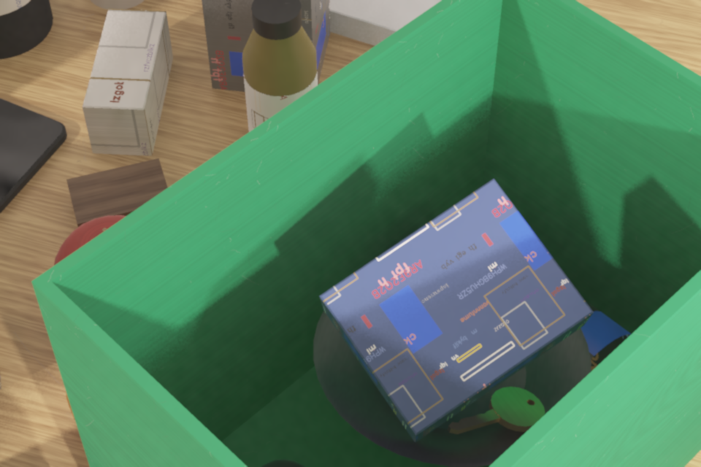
Guess how far the box near column 128, row 82 is from the lens. I need it in cm. Format: JSON
=> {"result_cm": 88.8}
Guess how far pixel column 330, row 164 is from the lens. I need it in cm. Format: JSON
=> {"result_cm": 67.7}
Guess how far pixel column 650, row 9 is from the lens. I need it in cm. Format: JSON
=> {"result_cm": 99.9}
Guess how far the key near column 505, row 411 is from the lens. I need it in cm. Format: JSON
=> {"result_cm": 64.9}
Guess how far pixel column 342, row 130 is from the lens. I need it in cm. Format: JSON
=> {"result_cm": 66.7}
Guess how far pixel column 445, row 278 is from the lens. I need it in cm. Format: JSON
=> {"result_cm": 62.5}
Depth estimate for pixel column 551, row 445, please. I need it in cm. Format: JSON
=> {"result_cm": 53.2}
At what distance from the camera does pixel column 177, row 306 appear (cm)? Format: JSON
=> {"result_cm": 64.8}
